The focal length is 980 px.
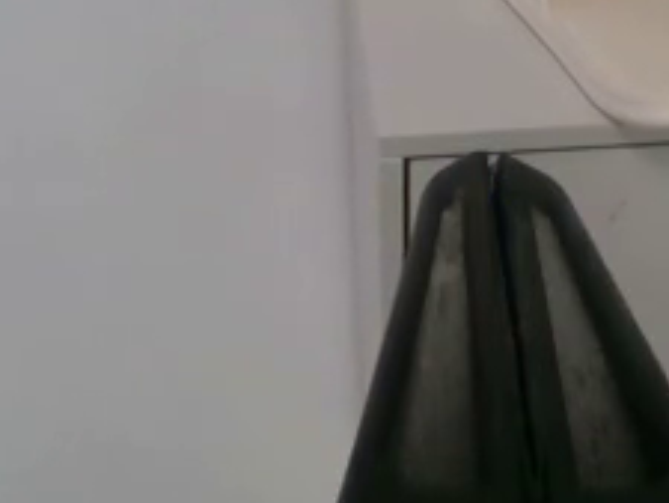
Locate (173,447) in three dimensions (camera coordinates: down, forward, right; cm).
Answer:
(14.0, 71.5, -11.3)

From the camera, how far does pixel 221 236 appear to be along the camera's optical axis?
60.2cm

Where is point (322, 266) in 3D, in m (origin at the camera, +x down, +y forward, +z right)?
(0.009, 0.618, -0.005)

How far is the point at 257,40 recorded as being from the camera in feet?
1.727

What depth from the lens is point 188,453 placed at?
72.0 cm

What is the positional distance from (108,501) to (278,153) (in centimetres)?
33.0

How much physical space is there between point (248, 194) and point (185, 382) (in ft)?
0.523

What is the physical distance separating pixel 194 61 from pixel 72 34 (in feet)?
0.210

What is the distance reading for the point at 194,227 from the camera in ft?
1.959

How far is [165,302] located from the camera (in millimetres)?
630

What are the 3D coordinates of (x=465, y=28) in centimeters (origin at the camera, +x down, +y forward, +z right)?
(-7.9, 34.1, 4.7)

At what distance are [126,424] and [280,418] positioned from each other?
10.7cm

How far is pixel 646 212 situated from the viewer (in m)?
0.314

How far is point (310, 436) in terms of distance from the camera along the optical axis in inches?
28.20

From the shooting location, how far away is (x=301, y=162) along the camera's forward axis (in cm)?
57.4

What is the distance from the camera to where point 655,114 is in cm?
27.7
